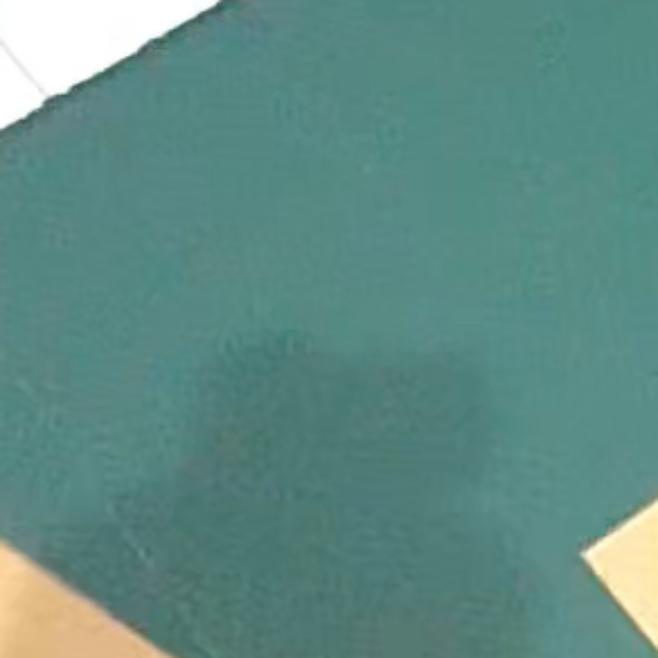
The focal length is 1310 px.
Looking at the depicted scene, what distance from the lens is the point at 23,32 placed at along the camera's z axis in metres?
0.73

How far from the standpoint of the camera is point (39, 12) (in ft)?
2.44

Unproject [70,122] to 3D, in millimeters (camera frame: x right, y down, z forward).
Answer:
(-139, -110, 690)

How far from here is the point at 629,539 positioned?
0.59 meters

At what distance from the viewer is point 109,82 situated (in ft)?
2.29

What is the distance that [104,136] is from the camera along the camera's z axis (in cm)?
70.0

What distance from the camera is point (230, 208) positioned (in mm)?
736

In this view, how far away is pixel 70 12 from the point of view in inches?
29.71

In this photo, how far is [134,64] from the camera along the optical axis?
705 mm

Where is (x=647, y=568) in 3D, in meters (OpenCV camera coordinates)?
(0.133, 0.099, 0.583)

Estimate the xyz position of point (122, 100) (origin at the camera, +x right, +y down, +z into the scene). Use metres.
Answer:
(-0.113, -0.125, 0.704)

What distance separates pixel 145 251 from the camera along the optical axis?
0.71 meters
